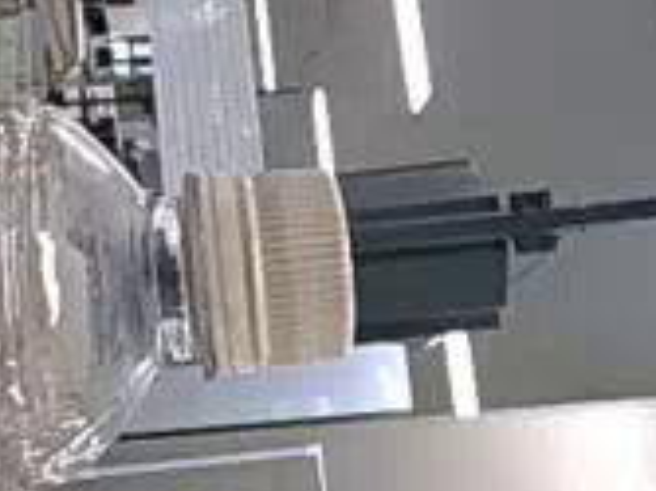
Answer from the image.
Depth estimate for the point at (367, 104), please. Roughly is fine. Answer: 5.48 metres.
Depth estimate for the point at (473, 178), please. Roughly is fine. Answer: 1.77 metres.
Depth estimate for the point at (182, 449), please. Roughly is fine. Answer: 2.19 metres.
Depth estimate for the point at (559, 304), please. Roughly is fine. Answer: 3.25 metres.
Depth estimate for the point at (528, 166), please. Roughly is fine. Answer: 3.60 metres.
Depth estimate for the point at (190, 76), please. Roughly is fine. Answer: 1.67 metres.
